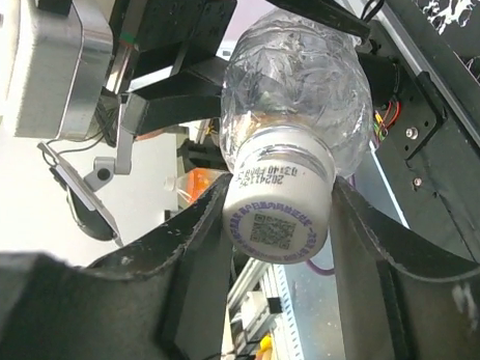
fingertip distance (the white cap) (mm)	39
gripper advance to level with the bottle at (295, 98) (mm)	29
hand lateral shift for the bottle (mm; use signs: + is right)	5
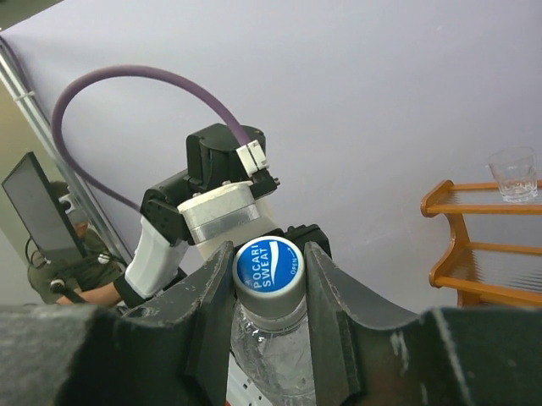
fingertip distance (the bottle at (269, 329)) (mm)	34
